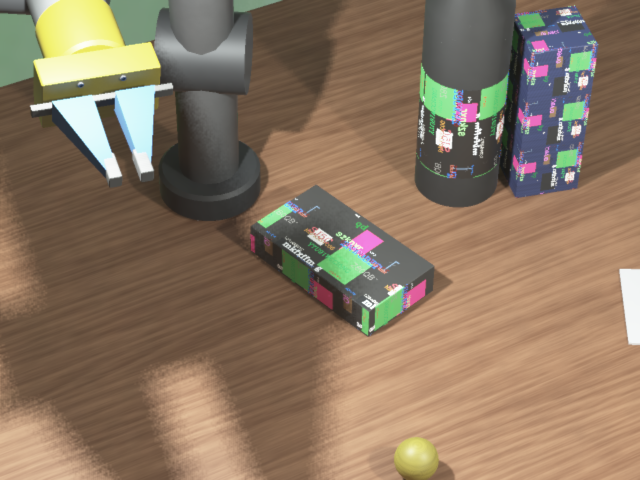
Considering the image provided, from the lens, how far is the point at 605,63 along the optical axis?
203.4 centimetres

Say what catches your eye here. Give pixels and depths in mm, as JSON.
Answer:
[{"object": "ball", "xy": [416, 459], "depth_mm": 1557}]

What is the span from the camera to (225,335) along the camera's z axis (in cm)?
171.3

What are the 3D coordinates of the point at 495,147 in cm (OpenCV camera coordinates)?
(18.0, -9.5, 181.7)

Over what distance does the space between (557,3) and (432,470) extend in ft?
2.493

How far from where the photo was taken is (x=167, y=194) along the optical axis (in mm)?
1829

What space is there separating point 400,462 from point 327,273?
0.784 ft

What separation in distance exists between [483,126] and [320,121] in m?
0.237

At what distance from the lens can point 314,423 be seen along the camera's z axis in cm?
163.3

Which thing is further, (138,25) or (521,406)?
(138,25)

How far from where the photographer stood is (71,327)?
171.9cm

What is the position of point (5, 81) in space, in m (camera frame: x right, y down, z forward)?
(-0.612, -0.309, 3.450)

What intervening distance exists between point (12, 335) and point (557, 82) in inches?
23.28

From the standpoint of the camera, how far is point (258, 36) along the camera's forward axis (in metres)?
2.065

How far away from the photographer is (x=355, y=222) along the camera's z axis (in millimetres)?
1780

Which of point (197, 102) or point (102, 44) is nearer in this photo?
point (102, 44)

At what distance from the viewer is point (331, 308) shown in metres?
1.737

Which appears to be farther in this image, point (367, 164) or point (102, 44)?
point (367, 164)
